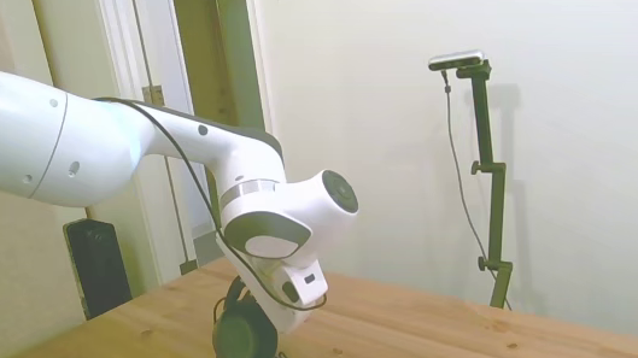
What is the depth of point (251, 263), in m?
0.742
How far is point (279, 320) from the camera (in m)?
0.731
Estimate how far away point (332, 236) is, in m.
0.632
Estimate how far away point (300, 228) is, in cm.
59.6
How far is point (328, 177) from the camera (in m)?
0.612
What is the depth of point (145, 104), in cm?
54.6
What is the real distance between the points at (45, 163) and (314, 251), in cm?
35.0
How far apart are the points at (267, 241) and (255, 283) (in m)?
0.183
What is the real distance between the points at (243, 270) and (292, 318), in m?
0.115
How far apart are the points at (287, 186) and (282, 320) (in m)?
0.238
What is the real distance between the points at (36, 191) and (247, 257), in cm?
36.2
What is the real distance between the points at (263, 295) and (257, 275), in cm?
3.3
